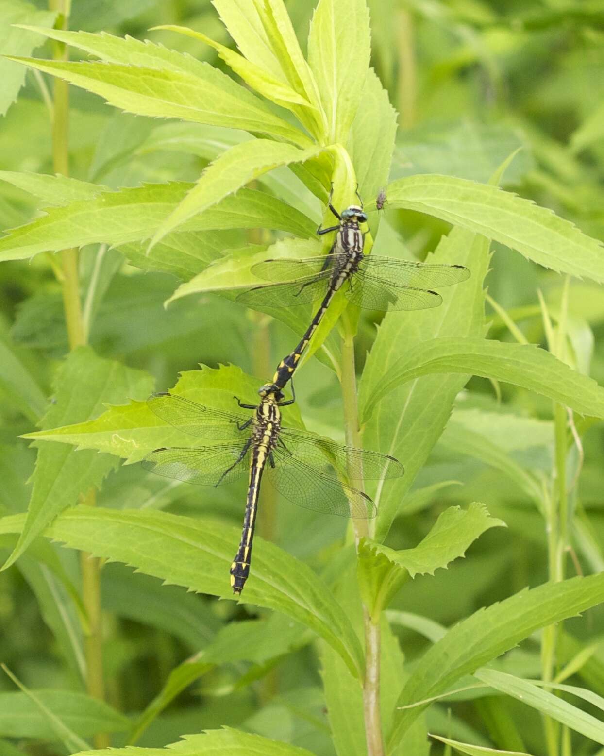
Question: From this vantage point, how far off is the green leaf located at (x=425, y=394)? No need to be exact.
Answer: 310 mm.

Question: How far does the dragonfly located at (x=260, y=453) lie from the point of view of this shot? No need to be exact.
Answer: 351 mm.

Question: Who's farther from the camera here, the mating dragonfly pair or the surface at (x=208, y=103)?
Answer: The mating dragonfly pair.

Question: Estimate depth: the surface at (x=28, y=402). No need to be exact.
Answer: 377 mm.

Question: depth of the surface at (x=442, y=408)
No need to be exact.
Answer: 305 mm.

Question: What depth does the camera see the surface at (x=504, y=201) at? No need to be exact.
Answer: 268 mm.

